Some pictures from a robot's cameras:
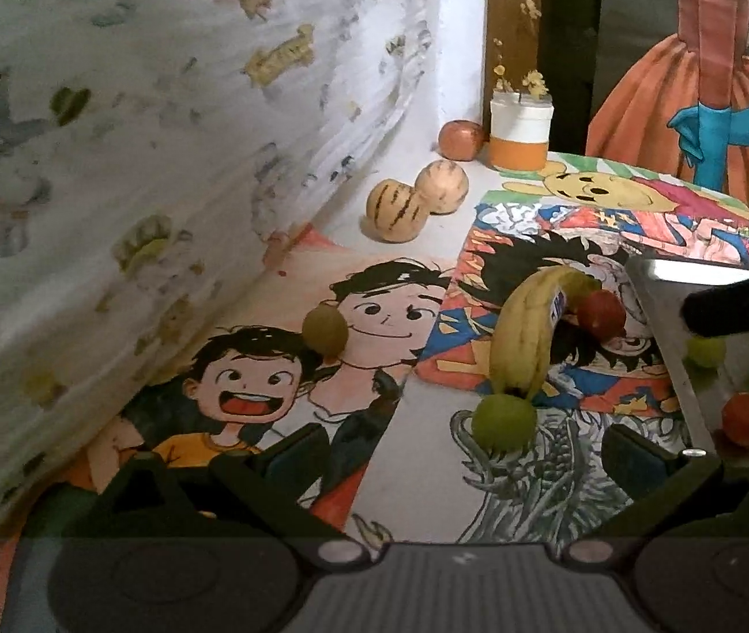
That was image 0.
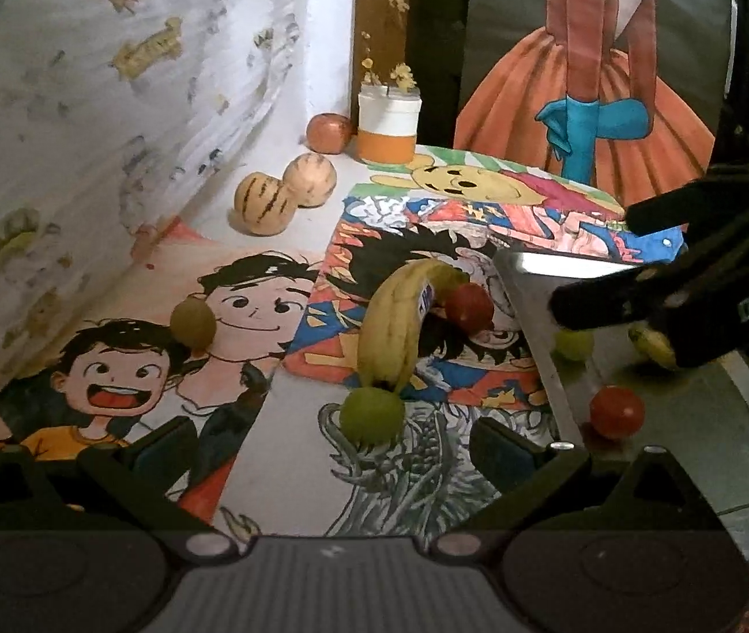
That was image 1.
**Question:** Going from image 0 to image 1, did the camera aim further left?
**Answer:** No.

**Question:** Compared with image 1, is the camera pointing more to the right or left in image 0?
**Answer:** Left.

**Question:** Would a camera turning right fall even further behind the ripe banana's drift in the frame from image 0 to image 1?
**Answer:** Yes.

